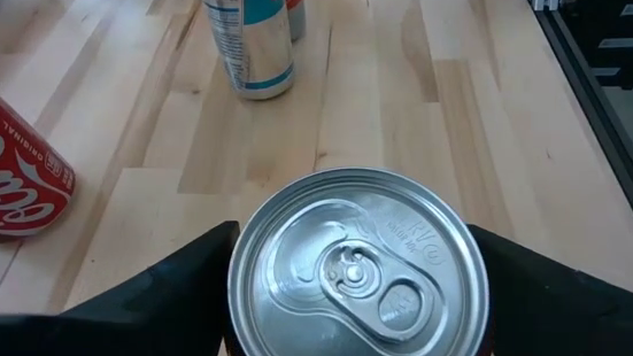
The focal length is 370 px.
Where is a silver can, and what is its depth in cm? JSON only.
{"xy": [360, 284], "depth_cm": 7.5}
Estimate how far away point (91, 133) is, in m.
0.274
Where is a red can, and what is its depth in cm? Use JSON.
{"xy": [9, 178], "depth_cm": 19.2}
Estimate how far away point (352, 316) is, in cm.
7.2
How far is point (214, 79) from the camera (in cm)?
30.1
